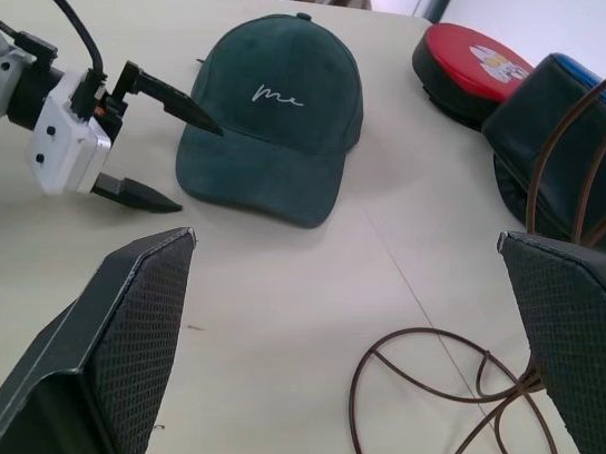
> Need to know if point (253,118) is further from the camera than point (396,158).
Nope.
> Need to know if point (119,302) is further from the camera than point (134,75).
Nope.
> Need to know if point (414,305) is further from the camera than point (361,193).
Nope.
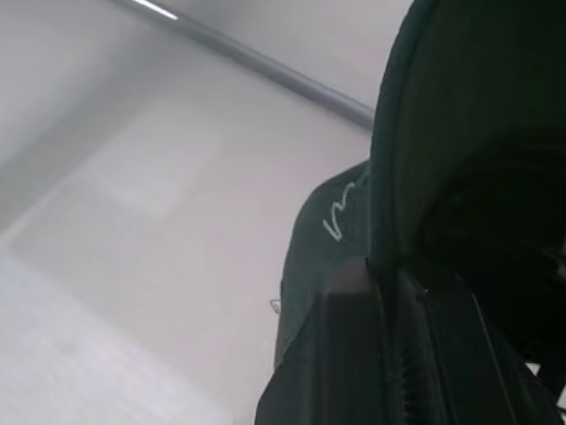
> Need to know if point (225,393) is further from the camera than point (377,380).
Yep.
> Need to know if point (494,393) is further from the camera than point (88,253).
Nope.
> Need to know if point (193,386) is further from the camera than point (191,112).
Nope.
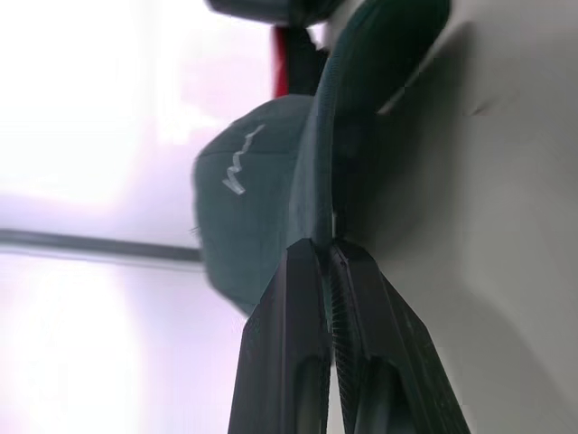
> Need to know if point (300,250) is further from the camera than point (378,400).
Yep.
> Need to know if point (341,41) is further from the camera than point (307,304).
Yep.
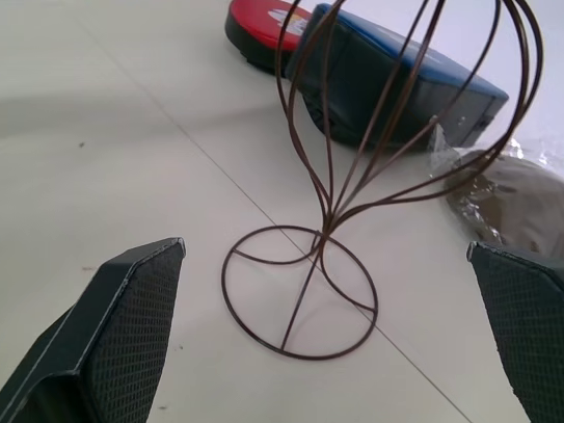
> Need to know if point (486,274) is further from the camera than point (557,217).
Nope.
